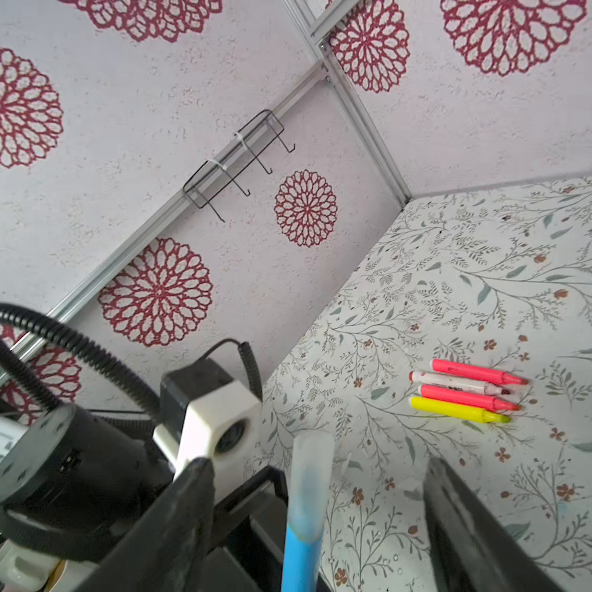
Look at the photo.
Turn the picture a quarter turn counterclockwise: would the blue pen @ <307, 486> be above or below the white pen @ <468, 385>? below
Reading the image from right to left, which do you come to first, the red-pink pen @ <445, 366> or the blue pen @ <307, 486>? the red-pink pen
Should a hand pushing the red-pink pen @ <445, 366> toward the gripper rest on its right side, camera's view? yes
